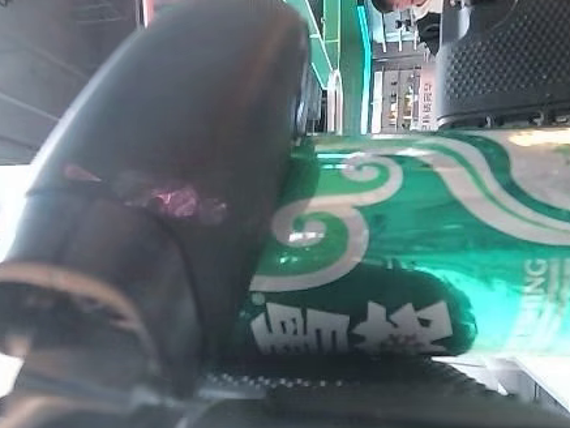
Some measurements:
How far is the spot at (148, 382) from where the picture was taken?
Answer: The scene depth at the spot at (148, 382) is 5.2 centimeters.
How far is the spot at (339, 245) from where the picture was taken?
Answer: The scene depth at the spot at (339, 245) is 7.0 centimeters.
How far is the spot at (88, 410) from where the picture was taken?
Answer: The scene depth at the spot at (88, 410) is 5.1 centimeters.
How far is the spot at (73, 368) from where the picture was taken?
Answer: The scene depth at the spot at (73, 368) is 5.1 centimeters.
How far is the spot at (305, 261) from where the picture was taken?
Answer: The scene depth at the spot at (305, 261) is 7.0 centimeters.
